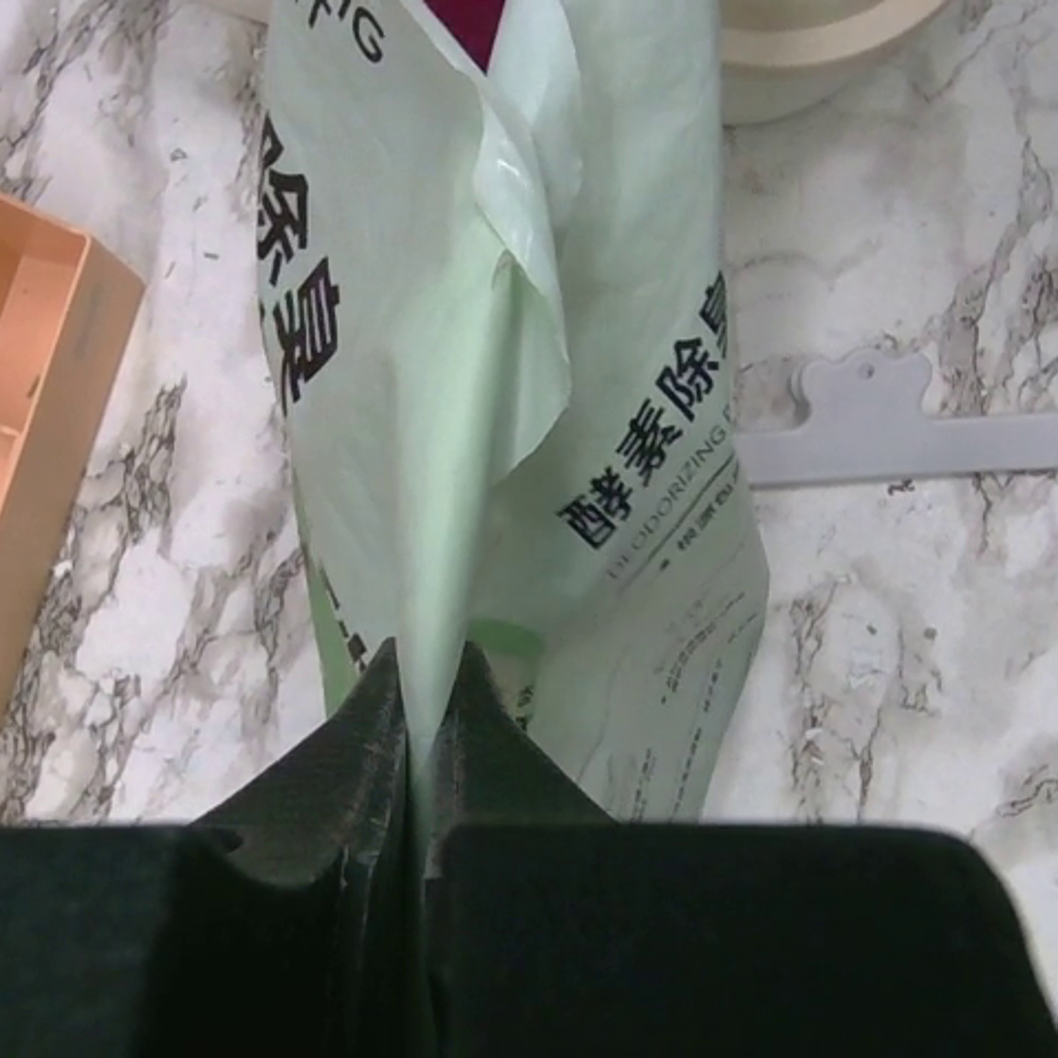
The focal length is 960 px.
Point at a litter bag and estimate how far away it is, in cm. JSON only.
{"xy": [494, 199], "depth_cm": 11.2}
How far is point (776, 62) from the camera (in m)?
0.293
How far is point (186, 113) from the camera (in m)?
0.417
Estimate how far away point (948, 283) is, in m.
0.355
